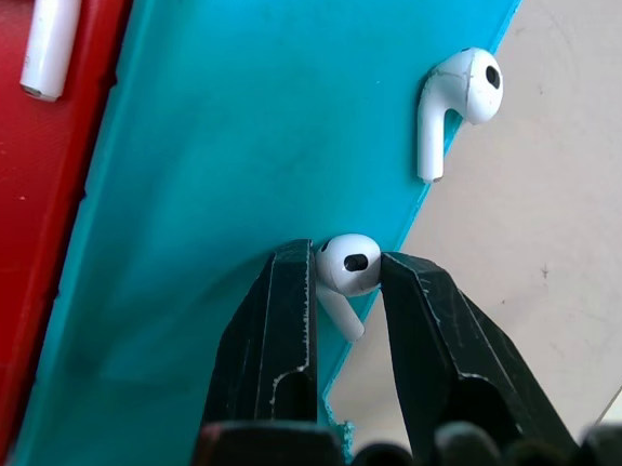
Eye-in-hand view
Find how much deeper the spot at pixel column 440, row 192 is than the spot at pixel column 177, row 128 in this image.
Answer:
I'd say 3.2 cm.
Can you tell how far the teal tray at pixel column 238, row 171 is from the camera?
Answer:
Roughly 9.2 cm from the viewpoint.
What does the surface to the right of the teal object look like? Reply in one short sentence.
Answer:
It is a pale beige surface with a few small marks.
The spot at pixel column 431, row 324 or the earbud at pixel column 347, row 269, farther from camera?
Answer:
The earbud at pixel column 347, row 269, by depth.
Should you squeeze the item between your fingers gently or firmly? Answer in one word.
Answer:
Gently
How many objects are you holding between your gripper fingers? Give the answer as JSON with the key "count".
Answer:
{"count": 1}
